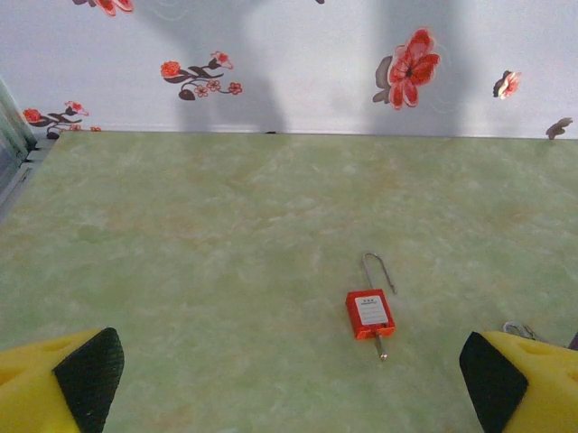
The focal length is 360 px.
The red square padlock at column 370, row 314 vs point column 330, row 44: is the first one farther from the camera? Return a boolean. false
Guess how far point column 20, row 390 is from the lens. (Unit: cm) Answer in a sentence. In this image, the depth of point column 20, row 390 is roughly 6.2cm.
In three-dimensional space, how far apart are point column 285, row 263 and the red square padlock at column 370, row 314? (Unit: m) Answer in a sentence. The actual distance between point column 285, row 263 and the red square padlock at column 370, row 314 is close to 0.115m.
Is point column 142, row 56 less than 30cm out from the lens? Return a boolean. false
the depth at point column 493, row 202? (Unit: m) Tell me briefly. Point column 493, row 202 appears at a camera distance of 0.502m.
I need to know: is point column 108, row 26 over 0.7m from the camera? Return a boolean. false
